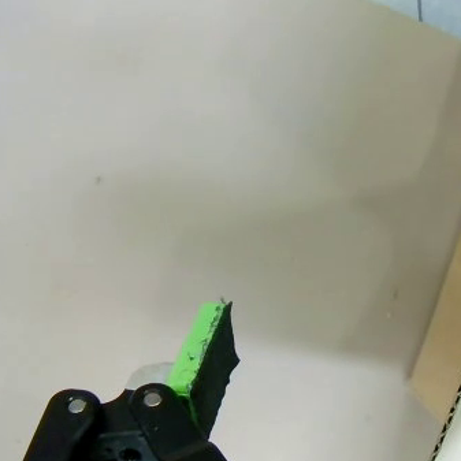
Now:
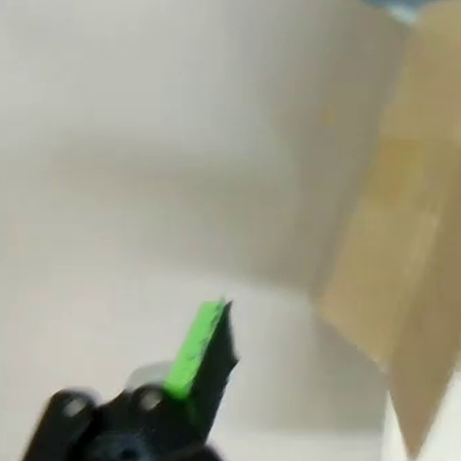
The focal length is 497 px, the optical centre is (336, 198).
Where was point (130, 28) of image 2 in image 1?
[195, 77]
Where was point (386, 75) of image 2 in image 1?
out of view
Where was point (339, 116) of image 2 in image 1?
[438, 173]
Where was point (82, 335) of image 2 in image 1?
hidden
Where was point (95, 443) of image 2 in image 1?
on the gripper
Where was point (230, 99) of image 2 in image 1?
[314, 157]
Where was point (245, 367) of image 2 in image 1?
[328, 447]
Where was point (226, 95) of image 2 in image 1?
[309, 153]
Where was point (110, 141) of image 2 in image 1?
[175, 209]
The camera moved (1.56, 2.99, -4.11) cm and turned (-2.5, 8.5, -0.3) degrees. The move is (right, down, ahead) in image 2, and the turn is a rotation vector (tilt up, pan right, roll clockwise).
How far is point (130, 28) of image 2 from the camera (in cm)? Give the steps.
Same point in image 1: (195, 77)
Lens distortion: too large to triangulate
Depth by eye ≈ 28.2 cm
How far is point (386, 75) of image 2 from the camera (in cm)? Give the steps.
Same point in image 1: out of view, so can't triangulate
Depth by eye ≈ 37.1 cm
